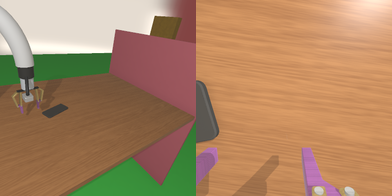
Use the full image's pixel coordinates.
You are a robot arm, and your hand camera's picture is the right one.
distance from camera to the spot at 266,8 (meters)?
0.13m

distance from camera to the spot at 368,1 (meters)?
0.13m

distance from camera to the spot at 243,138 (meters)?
0.15m

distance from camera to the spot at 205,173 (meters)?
0.09m

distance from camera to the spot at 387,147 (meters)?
0.16m

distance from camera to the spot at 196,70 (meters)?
0.14m

